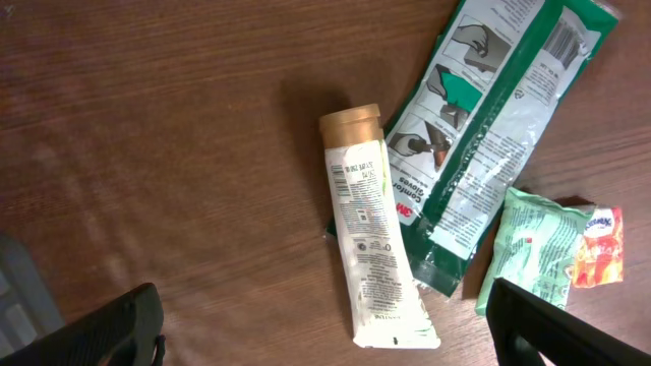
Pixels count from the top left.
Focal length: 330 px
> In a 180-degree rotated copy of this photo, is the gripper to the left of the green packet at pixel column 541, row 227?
No.
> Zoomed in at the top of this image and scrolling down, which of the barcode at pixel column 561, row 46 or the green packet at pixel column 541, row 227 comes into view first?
The barcode.
